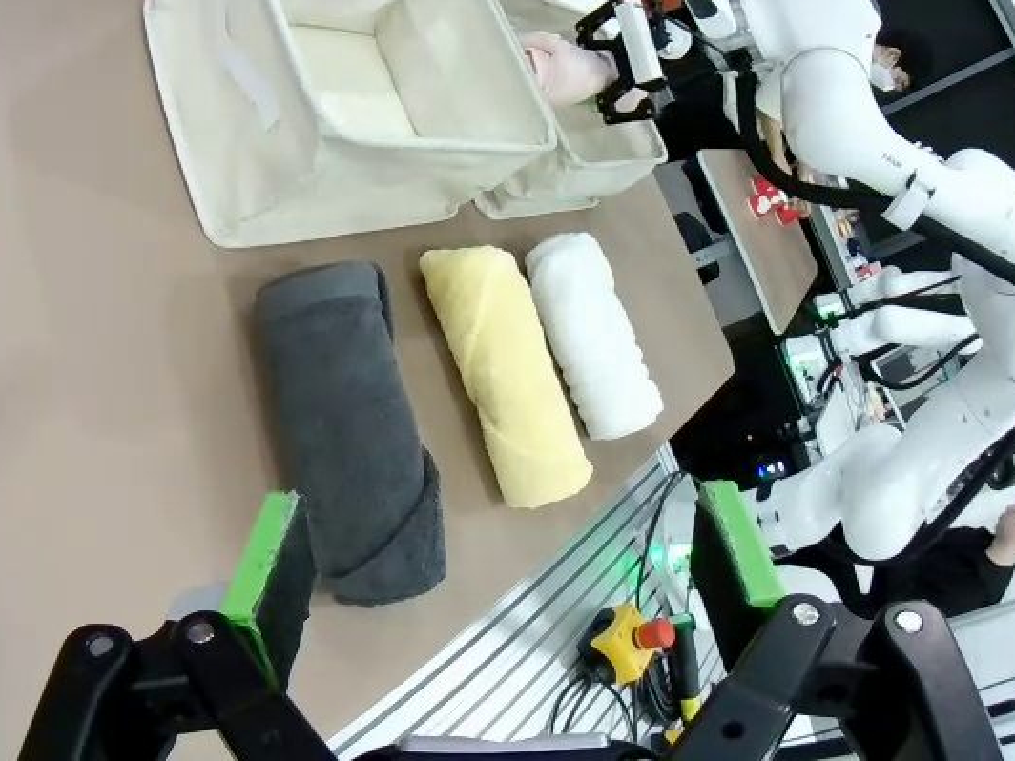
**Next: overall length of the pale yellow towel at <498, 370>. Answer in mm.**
214 millimetres

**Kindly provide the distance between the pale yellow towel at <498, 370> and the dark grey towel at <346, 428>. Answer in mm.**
176 millimetres

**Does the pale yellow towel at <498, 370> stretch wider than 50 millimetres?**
yep

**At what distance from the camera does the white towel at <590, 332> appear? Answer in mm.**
662 millimetres

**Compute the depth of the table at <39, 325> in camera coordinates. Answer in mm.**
321 millimetres

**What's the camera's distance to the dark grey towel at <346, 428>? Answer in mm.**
388 millimetres

